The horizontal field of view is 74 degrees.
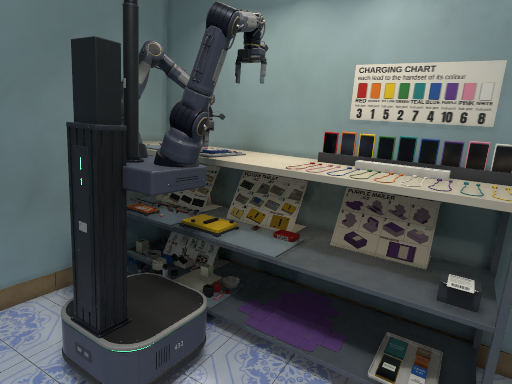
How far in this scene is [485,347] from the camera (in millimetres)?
1495

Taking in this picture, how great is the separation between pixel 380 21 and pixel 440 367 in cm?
150.7

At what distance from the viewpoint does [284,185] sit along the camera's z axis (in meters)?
1.854

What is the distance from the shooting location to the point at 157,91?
7.520 feet

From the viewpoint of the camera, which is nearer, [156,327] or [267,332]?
[156,327]

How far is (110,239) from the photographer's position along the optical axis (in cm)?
113.6

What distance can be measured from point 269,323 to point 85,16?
1855 millimetres

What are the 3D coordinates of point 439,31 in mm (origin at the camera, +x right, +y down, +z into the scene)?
(785, -687, 1441)

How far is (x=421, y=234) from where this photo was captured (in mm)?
1457

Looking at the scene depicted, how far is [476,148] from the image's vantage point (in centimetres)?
134.3

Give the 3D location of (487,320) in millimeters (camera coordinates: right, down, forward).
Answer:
(718, 398, 1044)

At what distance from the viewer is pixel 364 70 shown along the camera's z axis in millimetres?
1624

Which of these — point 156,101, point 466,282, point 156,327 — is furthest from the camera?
point 156,101

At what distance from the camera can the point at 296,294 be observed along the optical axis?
1.853 m

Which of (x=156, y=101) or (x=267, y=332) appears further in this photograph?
(x=156, y=101)

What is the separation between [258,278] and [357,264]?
30.14 inches

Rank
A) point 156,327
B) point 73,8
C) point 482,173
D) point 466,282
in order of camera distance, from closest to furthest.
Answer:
1. point 466,282
2. point 156,327
3. point 482,173
4. point 73,8

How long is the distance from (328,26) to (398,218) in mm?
1006

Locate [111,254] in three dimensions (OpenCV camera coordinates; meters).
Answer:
(-0.493, 0.213, 1.150)

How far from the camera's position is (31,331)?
155.1 centimetres

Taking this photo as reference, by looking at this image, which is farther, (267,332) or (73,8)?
(73,8)

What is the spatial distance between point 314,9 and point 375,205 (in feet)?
3.406

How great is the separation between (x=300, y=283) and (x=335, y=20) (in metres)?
1.424
